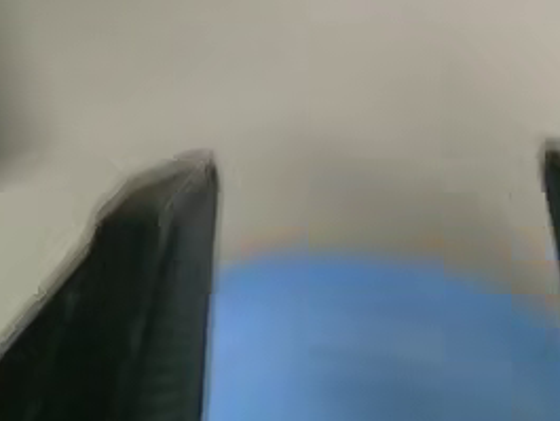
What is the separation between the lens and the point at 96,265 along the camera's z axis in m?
0.071

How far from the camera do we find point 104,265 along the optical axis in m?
0.070

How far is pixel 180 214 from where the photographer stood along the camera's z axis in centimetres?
7.8

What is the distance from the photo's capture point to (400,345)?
8.35 inches
